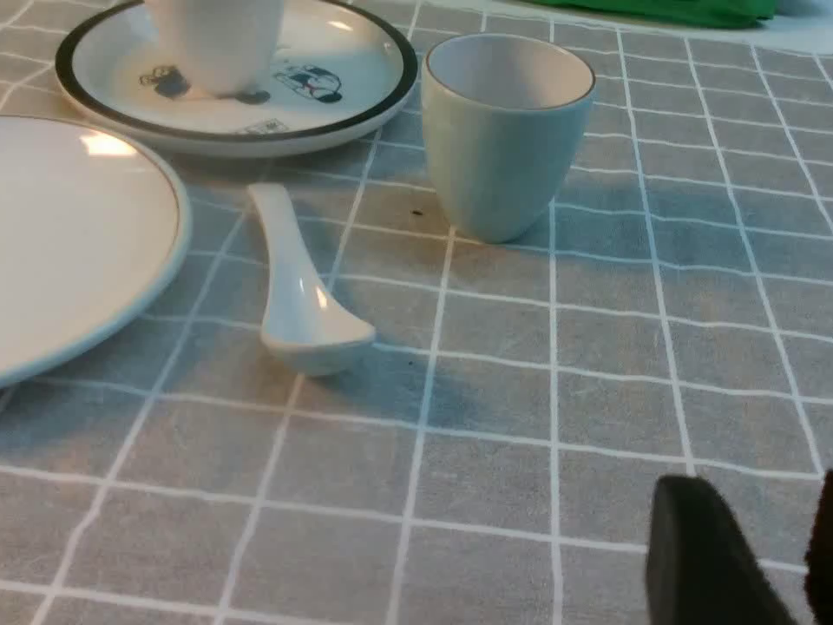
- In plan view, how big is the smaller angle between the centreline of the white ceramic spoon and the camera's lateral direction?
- approximately 67 degrees
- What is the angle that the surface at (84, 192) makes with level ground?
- approximately 12 degrees
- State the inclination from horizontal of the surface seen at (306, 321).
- approximately 7 degrees
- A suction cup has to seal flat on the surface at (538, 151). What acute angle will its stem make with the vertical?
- approximately 80 degrees
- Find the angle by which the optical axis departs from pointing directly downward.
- approximately 48 degrees
